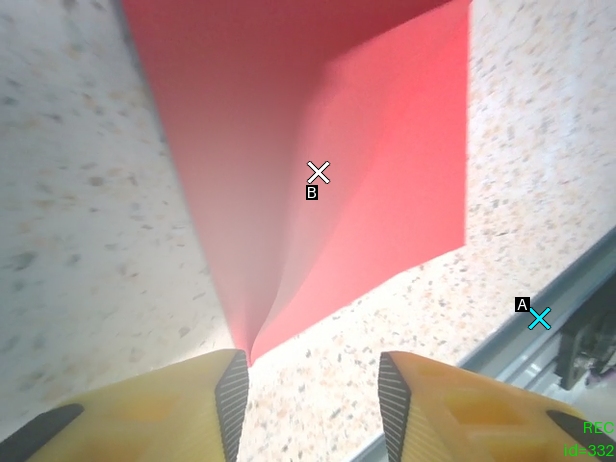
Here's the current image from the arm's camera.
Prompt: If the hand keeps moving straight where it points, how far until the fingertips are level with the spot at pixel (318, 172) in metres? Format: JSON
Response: {"estimate_m": 0.034}

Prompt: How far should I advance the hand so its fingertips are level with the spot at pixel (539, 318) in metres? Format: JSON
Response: {"estimate_m": 0.130}

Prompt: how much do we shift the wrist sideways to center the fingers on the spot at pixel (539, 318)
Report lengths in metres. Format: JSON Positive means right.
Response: {"right_m": 0.151}

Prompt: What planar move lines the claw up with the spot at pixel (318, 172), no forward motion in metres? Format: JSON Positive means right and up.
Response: {"right_m": 0.001, "up_m": 0.039}

